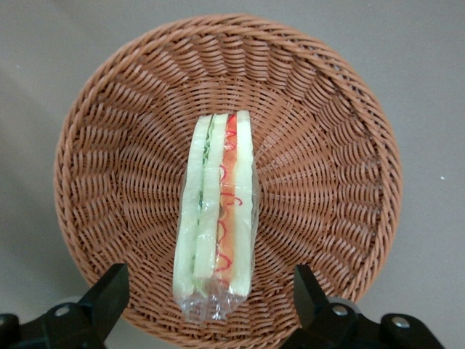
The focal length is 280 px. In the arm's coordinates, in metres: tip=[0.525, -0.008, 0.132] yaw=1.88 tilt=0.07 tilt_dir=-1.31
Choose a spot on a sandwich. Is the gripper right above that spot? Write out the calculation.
Sandwich: pixel (216, 218)
Going straight down, the gripper lands at: (215, 261)
Error right in the image ≈ -0.001 m
Error up in the image ≈ 0.021 m
Image right, in the arm's axes = (cos(yaw), sin(yaw)) = (cos(1.88), sin(1.88)) = (-0.304, 0.953)
Image up, in the arm's axes = (-sin(yaw), cos(yaw)) = (-0.953, -0.304)
Move = error right × image right + error up × image up = -0.001 × (-0.304, 0.953) + 0.021 × (-0.953, -0.304) = (-0.020, -0.007) m
Goal = tip + move = (0.525, -0.008) + (-0.020, -0.007) = (0.505, -0.015) m
Distance to move = √((-0.020)² + (-0.007)²) = 0.021 m
Lined up (within 0.02 m)? 0.021 ≥ 0.02, so no
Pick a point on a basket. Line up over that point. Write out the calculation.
Basket: pixel (326, 145)
Going straight down, the gripper lands at: (215, 261)
Error right in the image ≈ 0.092 m
Error up in the image ≈ 0.064 m
Image right, in the arm's axes = (cos(yaw), sin(yaw)) = (cos(1.88), sin(1.88)) = (-0.304, 0.953)
Image up, in the arm's axes = (-sin(yaw), cos(yaw)) = (-0.953, -0.304)
Move = error right × image right + error up × image up = 0.092 × (-0.304, 0.953) + 0.064 × (-0.953, -0.304) = (-0.089, 0.068) m
Goal = tip + move = (0.525, -0.008) + (-0.089, 0.068) = (0.436, 0.060) m
Distance to move = √((-0.089)² + 0.068²) = 0.112 m
Already lined up (within 0.02 m)? 0.112 ≥ 0.02, so no
